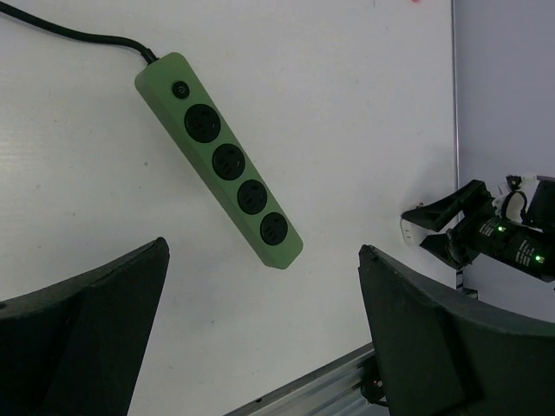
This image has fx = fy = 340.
**Question:** What forward distance along the tool axis separates the fingertips from the power strip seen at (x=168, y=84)?
A: 300 millimeters
B: 196 millimeters
**Answer:** B

**Question:** Is the power strip on the left or right of the gripper as seen in the photo?
A: left
B: right
**Answer:** A

